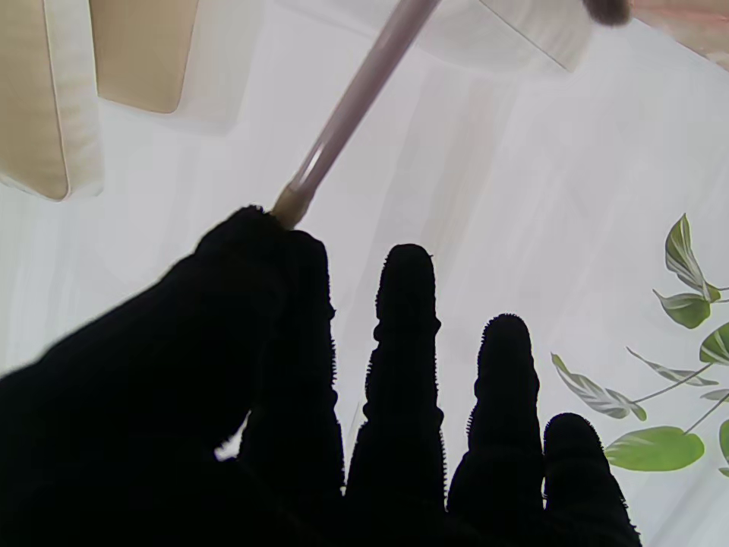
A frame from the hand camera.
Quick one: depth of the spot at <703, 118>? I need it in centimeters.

43.2

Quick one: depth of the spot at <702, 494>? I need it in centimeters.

57.1

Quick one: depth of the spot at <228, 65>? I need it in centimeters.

37.4

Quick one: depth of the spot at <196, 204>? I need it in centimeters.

39.7

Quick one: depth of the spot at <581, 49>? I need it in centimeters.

41.0

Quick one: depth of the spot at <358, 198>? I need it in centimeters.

41.8

